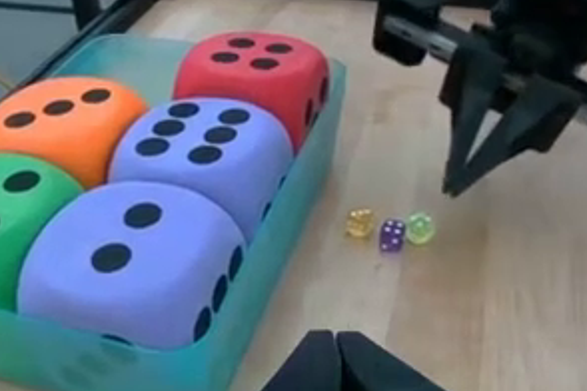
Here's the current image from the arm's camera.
Operator: Seen from the reverse side of a transparent slide of this photo, which side of the red die seen at [258, 66] is the purple dice seen at [134, 260] on: right or left?
Robot: right
Operator: From the camera's angle, does the purple dice seen at [134, 260] head right if it's pushed away from the red die seen at [258, 66]?
Robot: no
Operator: To push the translucent green tray seen at [160, 386] aside, should the gripper travel along the left or right part of the frame?
Robot: left
